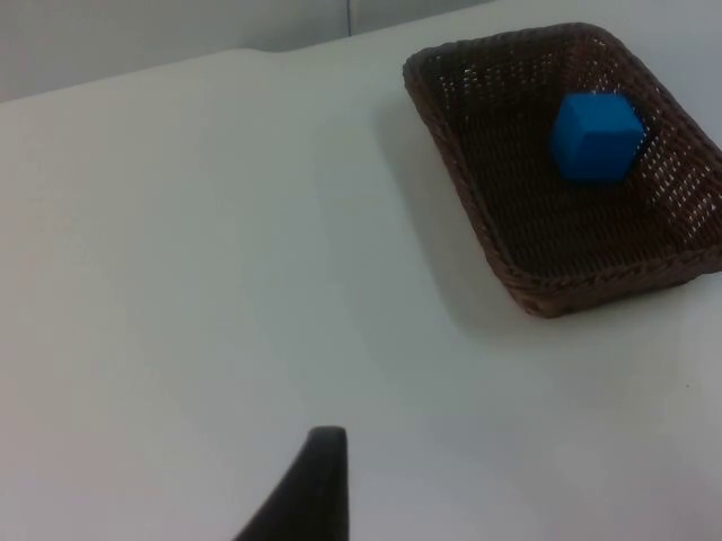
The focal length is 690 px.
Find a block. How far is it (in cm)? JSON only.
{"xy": [597, 135], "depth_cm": 53.3}
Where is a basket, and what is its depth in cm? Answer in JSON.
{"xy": [457, 182], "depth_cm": 49.9}
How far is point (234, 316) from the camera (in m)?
0.503
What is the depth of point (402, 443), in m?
0.435
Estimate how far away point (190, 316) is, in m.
0.504
